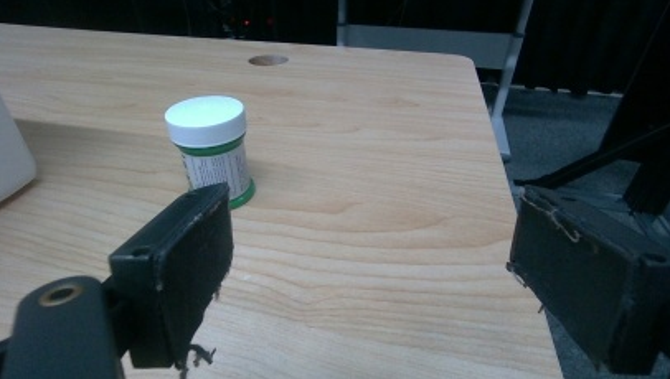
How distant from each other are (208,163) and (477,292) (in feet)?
0.477

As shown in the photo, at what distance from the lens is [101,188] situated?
22.3 centimetres

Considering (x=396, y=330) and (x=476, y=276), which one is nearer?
(x=396, y=330)

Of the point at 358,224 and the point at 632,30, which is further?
the point at 632,30

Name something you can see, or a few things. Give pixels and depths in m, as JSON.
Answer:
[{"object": "table", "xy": [268, 60], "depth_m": 0.444}]

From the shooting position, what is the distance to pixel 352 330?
14.5 centimetres

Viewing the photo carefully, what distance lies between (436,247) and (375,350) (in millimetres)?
66

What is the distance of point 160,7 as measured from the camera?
1568 millimetres

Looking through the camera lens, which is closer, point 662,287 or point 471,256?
point 662,287

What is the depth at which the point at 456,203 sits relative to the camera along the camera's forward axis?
0.214 meters

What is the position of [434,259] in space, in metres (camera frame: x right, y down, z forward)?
(0.049, 0.035, 0.177)

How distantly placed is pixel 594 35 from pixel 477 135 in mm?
1995

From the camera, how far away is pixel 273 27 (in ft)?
5.997

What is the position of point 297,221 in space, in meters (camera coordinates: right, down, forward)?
(-0.020, 0.018, 0.198)

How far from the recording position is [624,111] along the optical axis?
111.5cm

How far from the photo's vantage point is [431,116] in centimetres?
31.4

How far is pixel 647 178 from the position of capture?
104.4 centimetres

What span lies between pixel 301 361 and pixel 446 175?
0.506 feet
